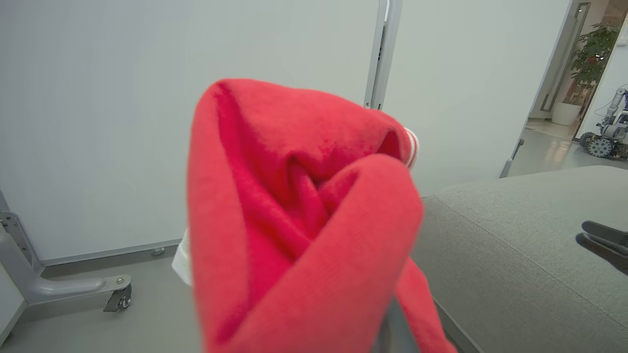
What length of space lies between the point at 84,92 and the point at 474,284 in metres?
0.913

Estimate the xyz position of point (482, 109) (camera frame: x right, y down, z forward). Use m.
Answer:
(0.744, -0.260, 1.050)

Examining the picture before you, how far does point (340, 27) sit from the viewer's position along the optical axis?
66.9 centimetres

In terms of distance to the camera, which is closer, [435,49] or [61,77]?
[61,77]

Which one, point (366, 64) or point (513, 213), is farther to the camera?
point (366, 64)

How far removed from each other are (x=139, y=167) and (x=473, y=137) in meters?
1.293

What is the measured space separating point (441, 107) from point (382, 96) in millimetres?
297

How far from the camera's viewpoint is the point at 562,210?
0.512 m

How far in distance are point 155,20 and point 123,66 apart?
122 mm

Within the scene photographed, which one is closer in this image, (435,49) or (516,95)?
(435,49)

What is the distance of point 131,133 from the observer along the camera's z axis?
565 mm

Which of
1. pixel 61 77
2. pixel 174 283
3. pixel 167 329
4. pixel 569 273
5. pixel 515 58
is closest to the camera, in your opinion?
pixel 569 273

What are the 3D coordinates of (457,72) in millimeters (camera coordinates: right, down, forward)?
(548, -366, 907)

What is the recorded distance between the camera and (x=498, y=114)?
1.112 meters

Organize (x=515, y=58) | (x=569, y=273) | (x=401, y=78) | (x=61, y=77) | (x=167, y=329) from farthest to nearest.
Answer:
1. (x=515, y=58)
2. (x=401, y=78)
3. (x=167, y=329)
4. (x=61, y=77)
5. (x=569, y=273)

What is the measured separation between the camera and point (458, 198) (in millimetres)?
579

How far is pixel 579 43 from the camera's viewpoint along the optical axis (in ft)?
10.684

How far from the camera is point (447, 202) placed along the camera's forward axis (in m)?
0.579

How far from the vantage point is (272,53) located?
0.623m

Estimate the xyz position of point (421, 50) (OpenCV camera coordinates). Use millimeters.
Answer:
(361, -398, 804)

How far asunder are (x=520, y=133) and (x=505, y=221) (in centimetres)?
106.4

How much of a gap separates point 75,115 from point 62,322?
1.635ft

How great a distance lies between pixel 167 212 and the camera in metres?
0.680
